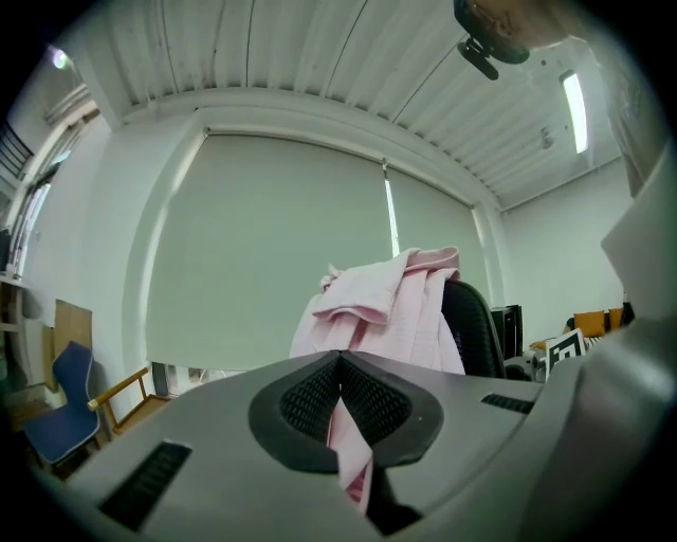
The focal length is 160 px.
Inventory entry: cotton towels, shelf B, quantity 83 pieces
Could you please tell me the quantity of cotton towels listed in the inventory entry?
83 pieces
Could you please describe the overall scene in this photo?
A gripper holds part of a pink cloth in a bright room with white walls and a ribbed white ceiling. More of the pink cloth is draped beside a black chair back, in front of large windows covered by pale blinds. A blue chair stands off to the left, and a lit ceiling light is visible at the upper right.
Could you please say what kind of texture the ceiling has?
Ribbed, with parallel ridges
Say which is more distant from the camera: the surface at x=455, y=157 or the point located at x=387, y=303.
the surface at x=455, y=157
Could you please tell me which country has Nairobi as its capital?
Kenya
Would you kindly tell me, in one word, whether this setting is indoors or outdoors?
Indoors
